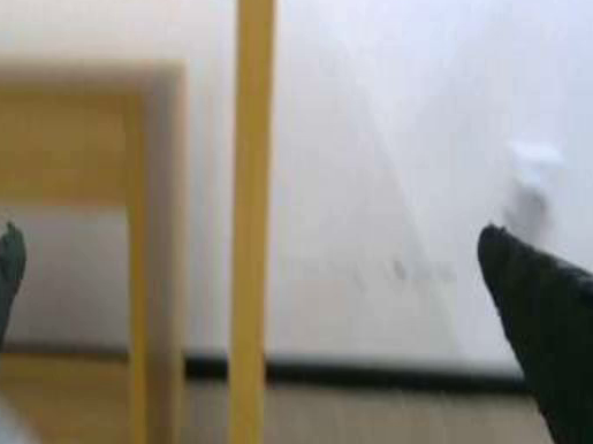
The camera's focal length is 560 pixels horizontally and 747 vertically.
- Which object, point (430,423) or point (101,43), has more distance to the camera?
- Point (430,423).
- Camera distance of point (524,38)?
- 41.6 in.
- Could you work out the distance between point (524,38) and point (430,423)?
- 22.2 in.
- For this image, is the camera closer to point (275,402) or not, when compared with point (5,130)?
- No.
